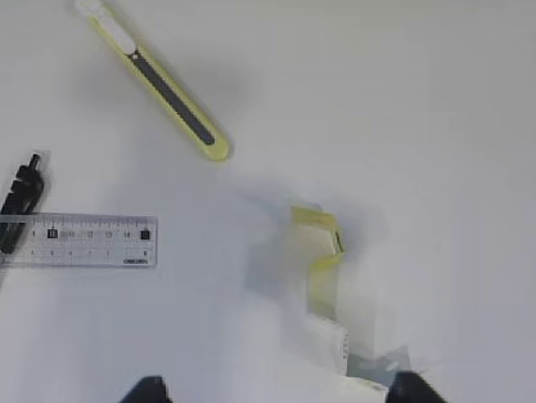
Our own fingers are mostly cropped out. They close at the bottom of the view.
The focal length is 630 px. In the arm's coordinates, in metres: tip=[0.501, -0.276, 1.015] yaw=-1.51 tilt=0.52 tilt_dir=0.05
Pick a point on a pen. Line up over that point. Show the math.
Pen: pixel (27, 187)
Going straight down, the gripper lands at: (265, 344)
Offset right in the image ≈ -0.133 m
Offset up in the image ≈ 0.088 m
Image right, in the arm's axes = (cos(yaw), sin(yaw)) = (cos(-1.51), sin(-1.51)) = (0.061, -0.998)
Image up, in the arm's axes = (-sin(yaw), cos(yaw)) = (0.998, 0.061)
Move = offset right × image right + offset up × image up = -0.133 × (0.061, -0.998) + 0.088 × (0.998, 0.061) = (0.080, 0.138) m
New position = tip + move = (0.501, -0.276) + (0.080, 0.138) = (0.581, -0.138) m
Distance to move = √(0.080² + 0.138²) = 0.160 m
Already lined up (within 0.02 m)? 0.160 ≥ 0.02, so no
